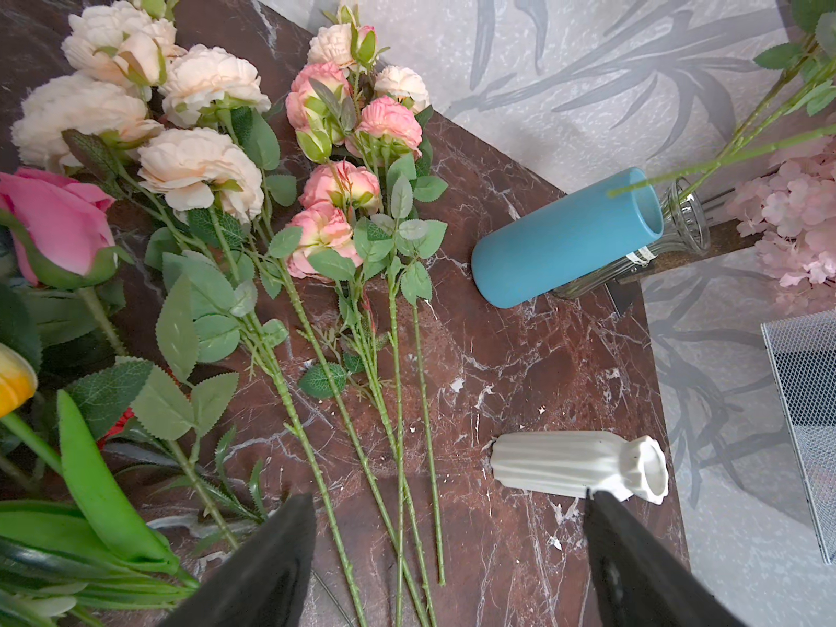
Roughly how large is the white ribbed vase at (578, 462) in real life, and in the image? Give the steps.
Physical span ~ 18.0 cm
Opposite edges: (491, 455), (667, 470)
Apparent span = sqrt((667 - 491)**2 + (470 - 455)**2) = 177 px
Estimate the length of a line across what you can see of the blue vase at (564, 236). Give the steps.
Physical span ~ 8.3 cm
Opposite edges: (550, 204), (582, 275)
Apparent span = sqrt((582 - 550)**2 + (275 - 204)**2) = 78 px
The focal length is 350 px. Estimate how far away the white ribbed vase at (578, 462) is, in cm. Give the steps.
Distance = focal length * physical span / apparent span = 350 * 18.0 / 177 = 35.6 cm
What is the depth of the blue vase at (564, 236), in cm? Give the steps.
Distance = focal length * physical span / apparent span = 350 * 8.3 / 78 = 37.2 cm
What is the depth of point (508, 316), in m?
0.511
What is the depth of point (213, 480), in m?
0.263
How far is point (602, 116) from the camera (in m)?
0.571
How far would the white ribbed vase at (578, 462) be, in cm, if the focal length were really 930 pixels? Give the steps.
Distance = focal length * physical span / apparent span = 930 * 18.0 / 177 = 94.6 cm
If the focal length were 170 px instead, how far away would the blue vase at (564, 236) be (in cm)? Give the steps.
Distance = focal length * physical span / apparent span = 170 * 8.3 / 78 = 18.1 cm
